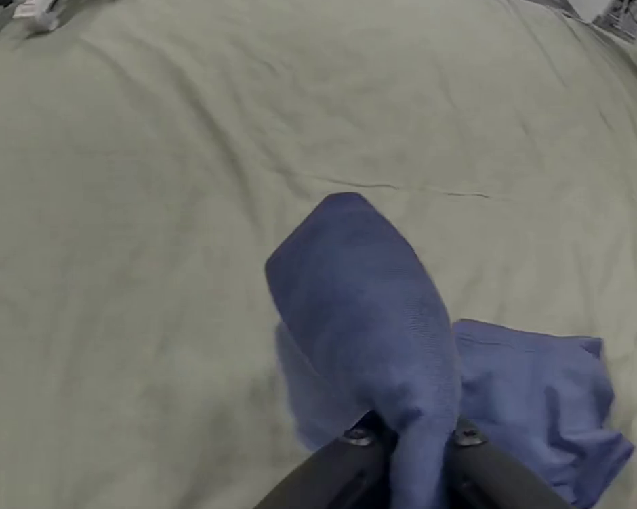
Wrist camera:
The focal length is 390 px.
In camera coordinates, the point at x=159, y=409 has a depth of 24.8 cm.
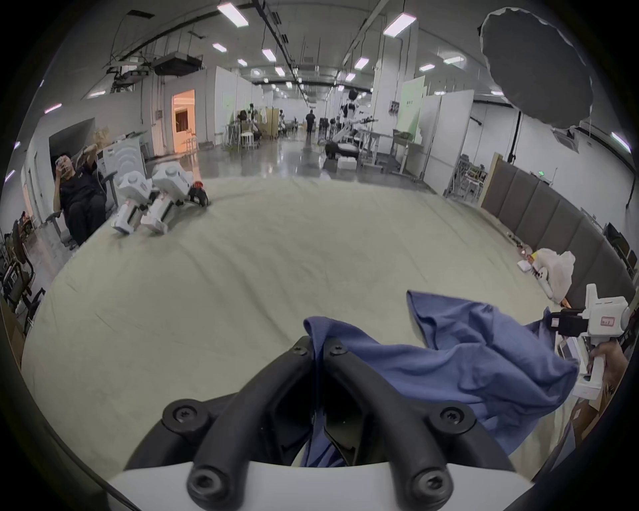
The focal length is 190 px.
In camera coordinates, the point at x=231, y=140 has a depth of 472.6 cm.
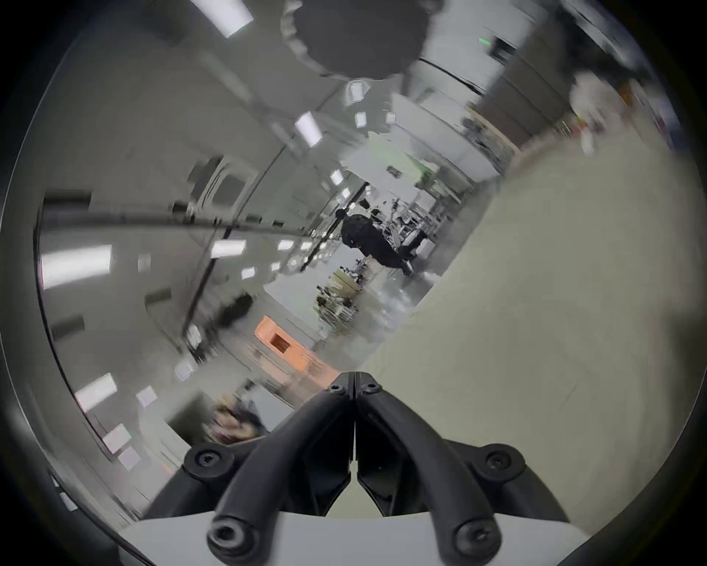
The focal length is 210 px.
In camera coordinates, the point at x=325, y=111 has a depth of 527.1 cm.
